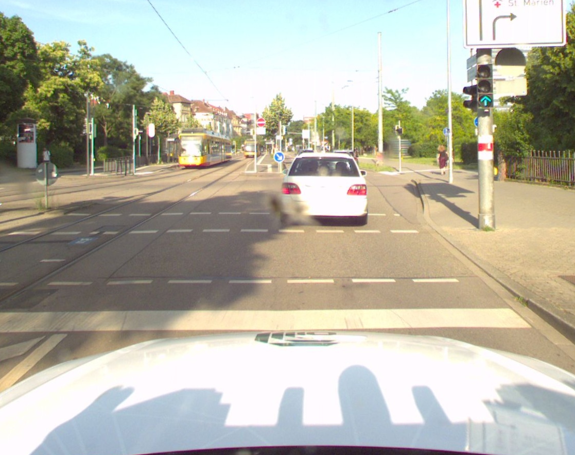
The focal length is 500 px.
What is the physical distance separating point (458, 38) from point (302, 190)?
4034mm

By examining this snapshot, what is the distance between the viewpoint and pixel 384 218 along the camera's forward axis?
440 inches

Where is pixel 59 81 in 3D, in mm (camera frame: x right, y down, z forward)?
(-20376, -12868, 43032)

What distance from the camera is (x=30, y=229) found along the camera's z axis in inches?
389

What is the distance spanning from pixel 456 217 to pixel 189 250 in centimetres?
634

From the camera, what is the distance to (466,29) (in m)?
8.76

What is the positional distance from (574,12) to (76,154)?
1929 inches

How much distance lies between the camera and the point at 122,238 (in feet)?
28.8

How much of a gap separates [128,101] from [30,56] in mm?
35651

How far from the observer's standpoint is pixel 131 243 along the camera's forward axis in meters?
8.17

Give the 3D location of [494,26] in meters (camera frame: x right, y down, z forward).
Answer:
(3.70, -3.53, 8.45)

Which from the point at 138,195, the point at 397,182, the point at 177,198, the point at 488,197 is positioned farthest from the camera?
the point at 397,182

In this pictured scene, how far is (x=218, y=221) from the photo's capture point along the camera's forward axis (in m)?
10.6

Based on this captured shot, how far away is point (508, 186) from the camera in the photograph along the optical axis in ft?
58.5

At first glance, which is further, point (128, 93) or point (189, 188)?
point (128, 93)

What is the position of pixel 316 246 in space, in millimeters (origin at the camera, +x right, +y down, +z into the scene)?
(450, 254, 7880)

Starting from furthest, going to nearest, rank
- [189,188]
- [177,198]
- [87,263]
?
[189,188] > [177,198] > [87,263]

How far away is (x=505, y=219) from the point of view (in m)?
10.4

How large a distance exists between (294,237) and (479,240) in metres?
3.09

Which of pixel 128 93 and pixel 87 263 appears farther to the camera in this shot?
pixel 128 93

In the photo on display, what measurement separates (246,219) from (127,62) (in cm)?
6106

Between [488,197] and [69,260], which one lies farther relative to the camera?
[488,197]

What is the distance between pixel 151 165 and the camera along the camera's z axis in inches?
1710
